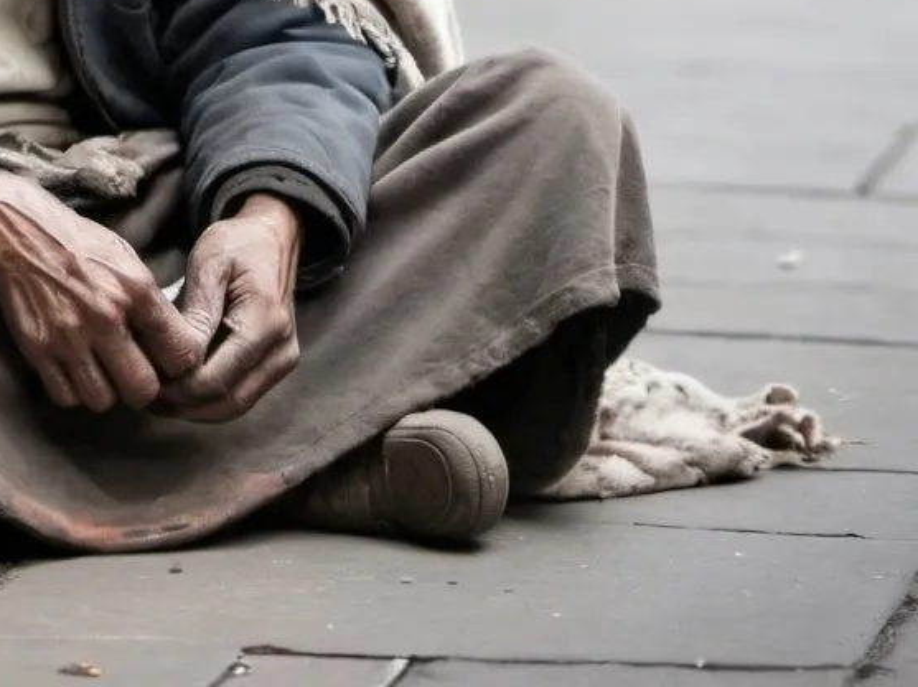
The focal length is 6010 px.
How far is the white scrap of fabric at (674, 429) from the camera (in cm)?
725.3
